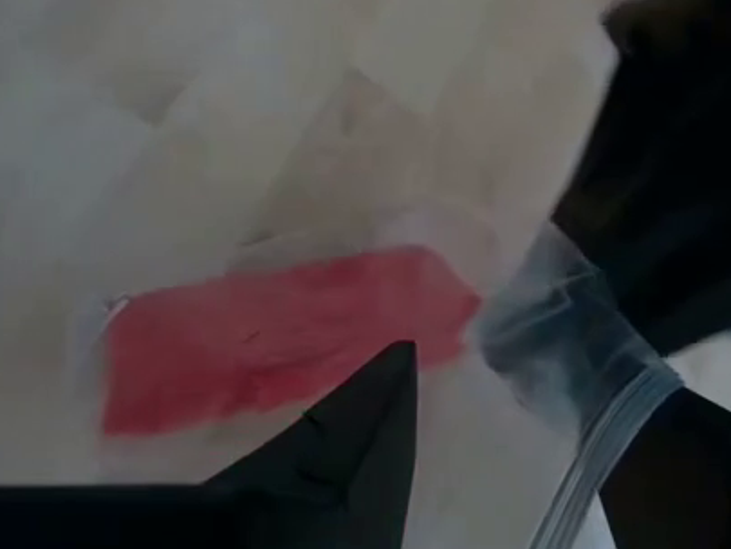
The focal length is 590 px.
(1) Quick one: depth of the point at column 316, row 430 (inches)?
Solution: 2.8 inches or so.
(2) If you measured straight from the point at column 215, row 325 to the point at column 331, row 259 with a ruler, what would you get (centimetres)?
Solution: ~4.8 centimetres
